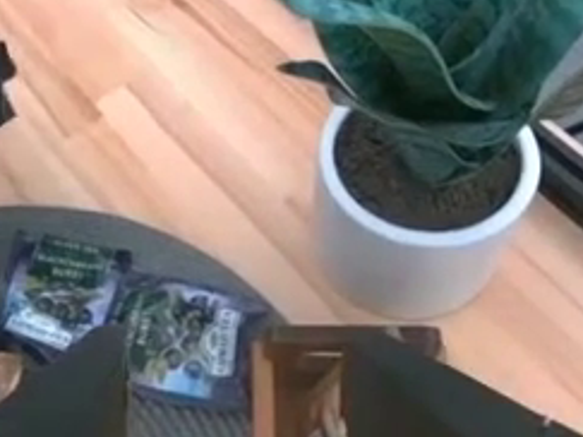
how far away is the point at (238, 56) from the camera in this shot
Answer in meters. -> Somewhere near 0.481 m.
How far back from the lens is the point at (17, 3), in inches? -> About 19.8 in from the camera.
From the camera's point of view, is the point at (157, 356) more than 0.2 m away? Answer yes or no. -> yes
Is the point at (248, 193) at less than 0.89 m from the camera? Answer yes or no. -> yes
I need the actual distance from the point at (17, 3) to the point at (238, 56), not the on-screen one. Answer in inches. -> roughly 6.3 in
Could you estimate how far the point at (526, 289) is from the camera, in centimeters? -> Maybe 40.1 cm.
